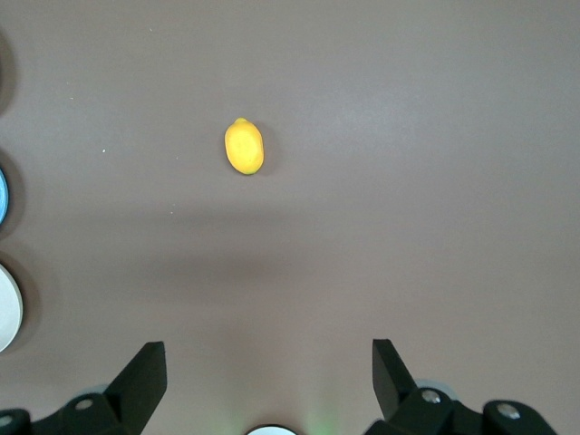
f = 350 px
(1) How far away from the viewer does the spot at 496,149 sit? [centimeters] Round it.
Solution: about 59 centimeters
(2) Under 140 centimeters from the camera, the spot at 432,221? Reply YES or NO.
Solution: YES
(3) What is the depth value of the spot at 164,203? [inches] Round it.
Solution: about 25 inches
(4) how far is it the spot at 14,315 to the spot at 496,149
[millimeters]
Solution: about 926 millimeters
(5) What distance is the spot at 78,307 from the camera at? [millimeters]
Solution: about 677 millimeters
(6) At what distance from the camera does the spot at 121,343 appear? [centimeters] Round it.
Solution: about 69 centimeters
